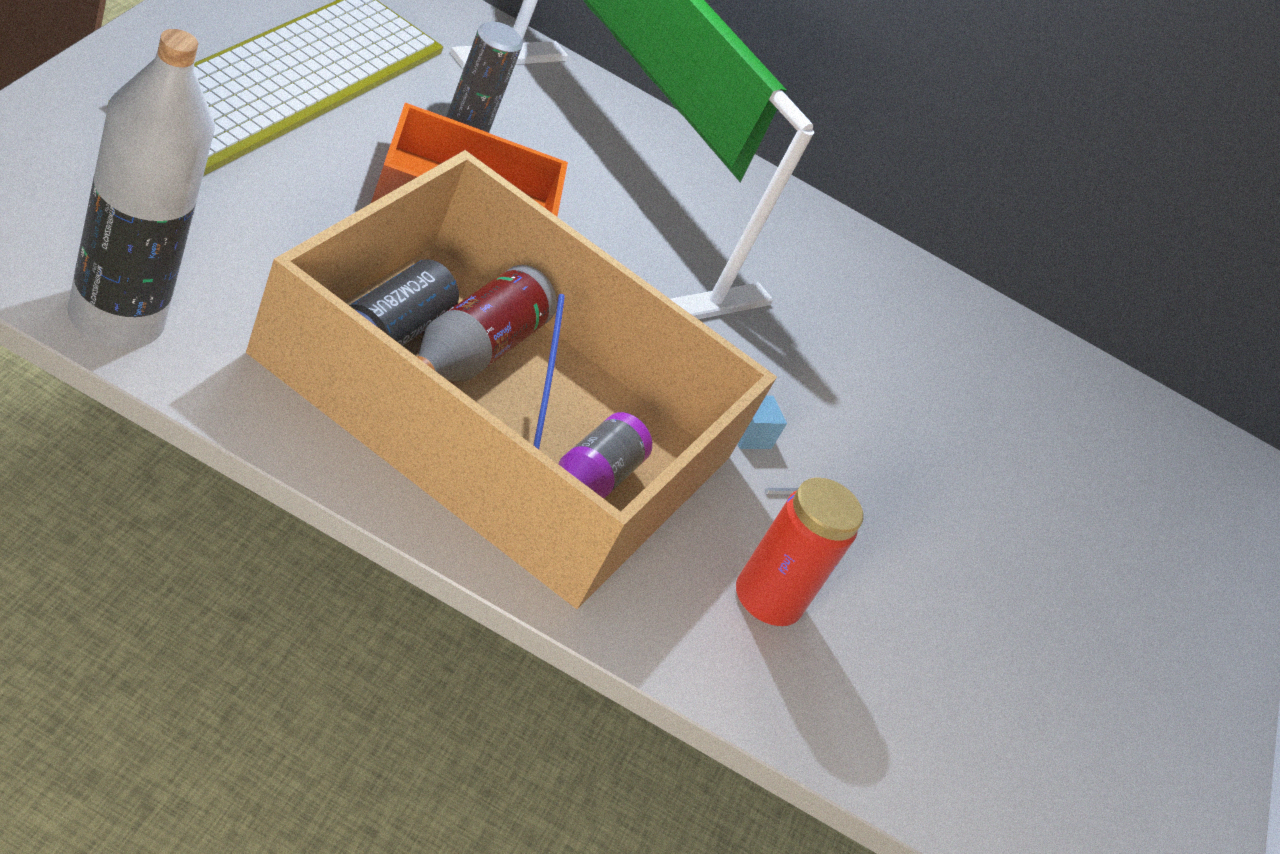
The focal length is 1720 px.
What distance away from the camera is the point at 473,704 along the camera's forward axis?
8.210 feet

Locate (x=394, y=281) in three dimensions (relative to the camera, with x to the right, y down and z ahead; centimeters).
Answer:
(-24.0, -14.2, 168.0)

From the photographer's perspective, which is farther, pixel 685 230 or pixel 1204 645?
pixel 685 230

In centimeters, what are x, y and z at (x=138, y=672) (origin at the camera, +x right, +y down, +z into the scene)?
(-68.1, 33.3, 233.2)

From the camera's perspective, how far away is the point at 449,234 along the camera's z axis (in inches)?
71.57

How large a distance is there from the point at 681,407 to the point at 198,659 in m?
0.963

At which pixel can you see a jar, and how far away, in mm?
[799, 551], 1557 mm

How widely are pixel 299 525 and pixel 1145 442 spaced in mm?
1257

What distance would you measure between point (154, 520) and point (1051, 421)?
1.301 meters

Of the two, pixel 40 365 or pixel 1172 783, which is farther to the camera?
pixel 1172 783

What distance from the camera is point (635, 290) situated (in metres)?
1.726

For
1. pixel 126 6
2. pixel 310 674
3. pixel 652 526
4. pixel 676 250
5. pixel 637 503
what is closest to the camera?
pixel 637 503

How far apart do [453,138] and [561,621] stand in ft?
2.098

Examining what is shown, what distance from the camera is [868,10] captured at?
2.046 meters

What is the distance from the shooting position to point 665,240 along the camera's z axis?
2001mm

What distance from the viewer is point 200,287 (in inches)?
65.41

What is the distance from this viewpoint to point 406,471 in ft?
5.198

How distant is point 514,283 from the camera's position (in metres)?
1.729
